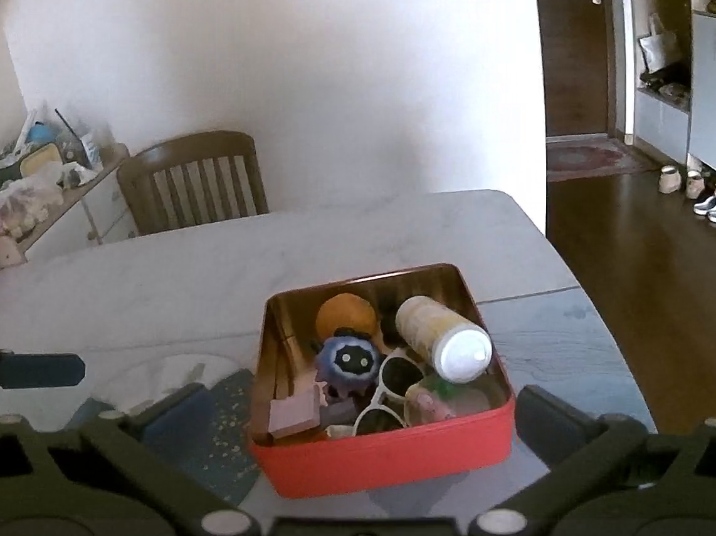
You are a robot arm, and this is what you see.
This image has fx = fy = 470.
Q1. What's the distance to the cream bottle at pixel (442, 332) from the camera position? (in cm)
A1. It's 32 centimetres away.

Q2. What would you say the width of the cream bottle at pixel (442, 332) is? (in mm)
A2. Somewhere near 42 millimetres.

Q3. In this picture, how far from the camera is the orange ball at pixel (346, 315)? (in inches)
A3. Estimated at 16 inches.

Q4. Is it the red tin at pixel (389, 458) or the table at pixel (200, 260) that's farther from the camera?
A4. I'd go with the table.

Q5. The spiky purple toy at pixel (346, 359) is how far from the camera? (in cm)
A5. It's roughly 36 centimetres from the lens.

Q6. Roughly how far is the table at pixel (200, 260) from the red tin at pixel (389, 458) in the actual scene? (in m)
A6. Around 0.46 metres.

